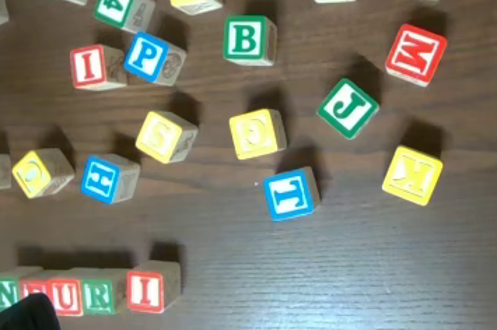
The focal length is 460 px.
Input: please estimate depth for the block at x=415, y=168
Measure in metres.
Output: 0.287 m.
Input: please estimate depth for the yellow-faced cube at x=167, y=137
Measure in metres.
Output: 0.337 m.
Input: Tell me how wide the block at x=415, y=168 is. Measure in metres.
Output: 0.030 m
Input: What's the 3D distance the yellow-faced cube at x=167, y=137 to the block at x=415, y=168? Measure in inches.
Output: ~6.9 in
